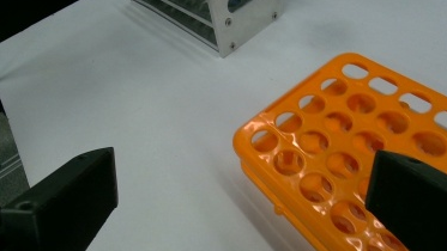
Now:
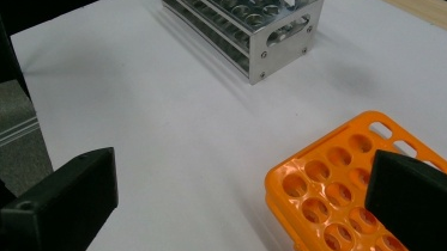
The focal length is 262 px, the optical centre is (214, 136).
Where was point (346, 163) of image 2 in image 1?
[320, 109]
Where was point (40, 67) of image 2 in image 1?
[12, 76]
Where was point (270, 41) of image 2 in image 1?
[233, 6]
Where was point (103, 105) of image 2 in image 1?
[74, 102]
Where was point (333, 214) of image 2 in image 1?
[309, 163]
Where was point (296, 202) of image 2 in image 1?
[267, 157]
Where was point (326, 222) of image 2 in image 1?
[301, 173]
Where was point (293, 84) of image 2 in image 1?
[265, 50]
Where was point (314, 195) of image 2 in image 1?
[286, 147]
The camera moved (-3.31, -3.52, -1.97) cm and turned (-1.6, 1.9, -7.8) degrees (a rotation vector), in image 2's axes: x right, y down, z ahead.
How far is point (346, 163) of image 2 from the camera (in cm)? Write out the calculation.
In image 1: (320, 109)
Lens distortion: small
With the camera's turn undone = (320, 109) rotated by (1.6, -1.9, 7.8) degrees = (313, 116)
Shift in y = 116 − 163 = -47 px
Pixels from centre = 116 − 136 = -20 px
Depth = (focal length × move down − pixels from centre × move ahead) / shift = (262 × (-3.52) − (-20) × (-1.97)) / (-47) = (-922.24 − 39.4) / (-47) = -961.64 / (-47) = 20.5 cm
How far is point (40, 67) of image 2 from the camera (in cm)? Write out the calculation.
In image 1: (12, 76)
Lens distortion: small
With the camera's turn undone = (12, 76) rotated by (1.6, -1.9, 7.8) degrees = (7, 38)
Shift in x = 7 − 40 = -33 px
Pixels from centre = 7 − 214 = -207 px
Depth = (focal length × move right − pixels from centre × move ahead) / shift = (262 × (-3.31) − (-207) × (-1.97)) / (-33) = (-867.22 − 407.79) / (-33) = -1275.01 / (-33) = 38.6 cm
